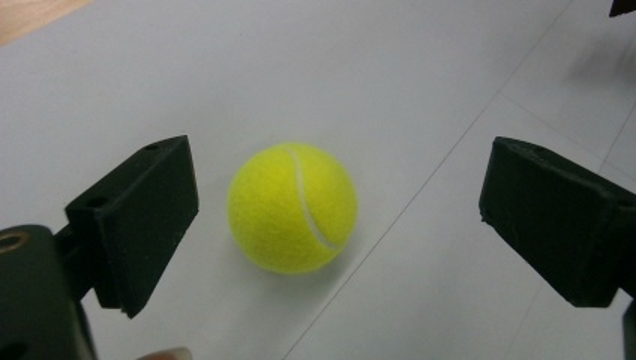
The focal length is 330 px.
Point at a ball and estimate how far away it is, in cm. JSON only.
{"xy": [293, 206], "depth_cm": 14.2}
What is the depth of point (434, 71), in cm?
27.1
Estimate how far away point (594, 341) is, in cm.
19.0
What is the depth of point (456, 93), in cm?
26.3
